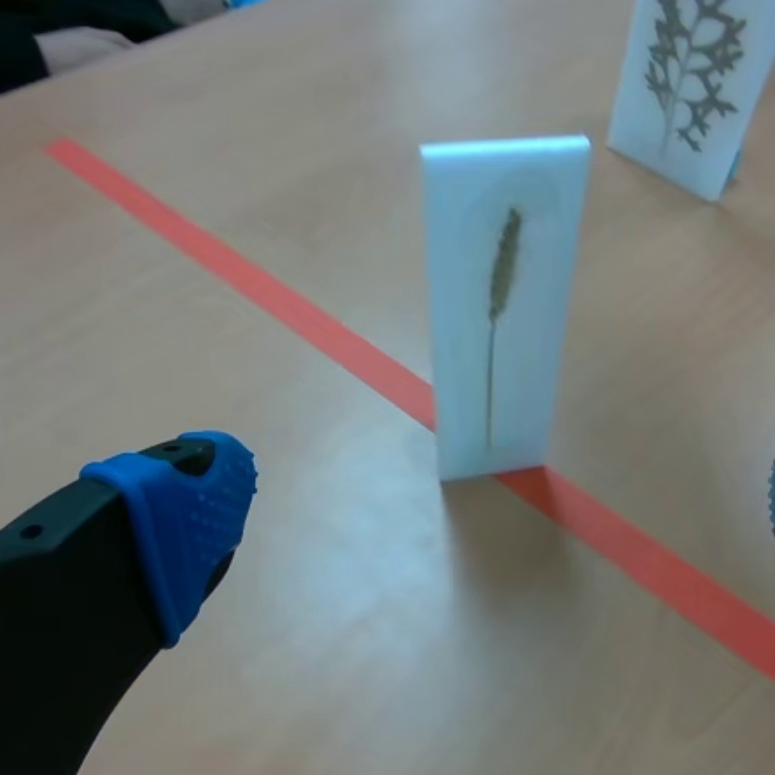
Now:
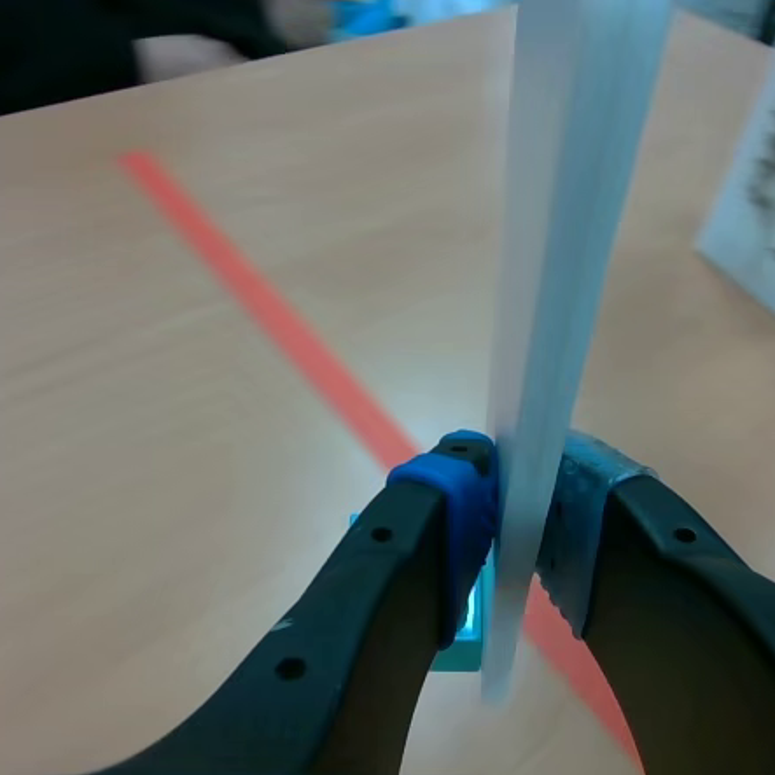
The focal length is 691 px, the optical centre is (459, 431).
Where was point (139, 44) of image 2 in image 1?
[40, 39]
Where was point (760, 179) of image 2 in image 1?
[653, 65]
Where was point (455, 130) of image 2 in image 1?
[364, 73]
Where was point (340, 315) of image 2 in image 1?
[288, 256]
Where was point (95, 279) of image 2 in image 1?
[49, 261]
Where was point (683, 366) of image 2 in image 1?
[611, 248]
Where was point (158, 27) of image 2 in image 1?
[54, 22]
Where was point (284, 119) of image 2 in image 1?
[197, 89]
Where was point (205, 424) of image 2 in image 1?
[184, 369]
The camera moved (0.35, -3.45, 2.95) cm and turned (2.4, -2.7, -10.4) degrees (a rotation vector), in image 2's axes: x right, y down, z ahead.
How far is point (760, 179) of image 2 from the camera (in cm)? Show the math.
Match in image 1: (653, 65)
Lens distortion: small
With the camera's turn undone = (653, 65) rotated by (-2.4, 2.7, 10.4) degrees = (745, 139)
Parallax in y = 139 - 179 = -40 px
Pixels from centre = 139 - 431 = -292 px
Depth = (focal length · move down - pixels from centre · move ahead) / parallax = (691 · (-3.45) - (-292) · 2.95) / (-40) = (-2383.95 - (-861.4)) / (-40) = -1522.55 / (-40) = 38.1 cm
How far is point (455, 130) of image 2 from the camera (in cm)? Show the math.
Match in image 1: (364, 73)
Lens distortion: small
With the camera's turn undone = (364, 73) rotated by (-2.4, 2.7, 10.4) degrees = (460, 102)
Parallax in y = 102 - 130 = -28 px
Pixels from centre = 102 - 431 = -329 px
Depth = (focal length · move down - pixels from centre · move ahead) / parallax = (691 · (-3.45) - (-329) · 2.95) / (-28) = (-2383.95 - (-970.55)) / (-28) = -1413.4 / (-28) = 50.5 cm
